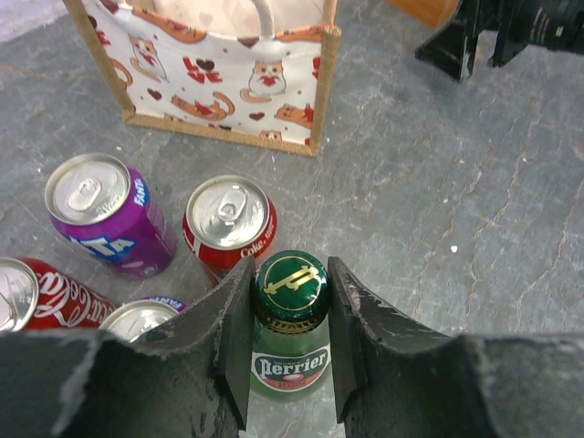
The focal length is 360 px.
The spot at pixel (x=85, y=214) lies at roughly 22.7 cm from the camera.
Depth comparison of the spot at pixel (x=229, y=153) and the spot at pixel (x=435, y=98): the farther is the spot at pixel (x=435, y=98).
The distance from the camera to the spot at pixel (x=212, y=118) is 36.5 cm.
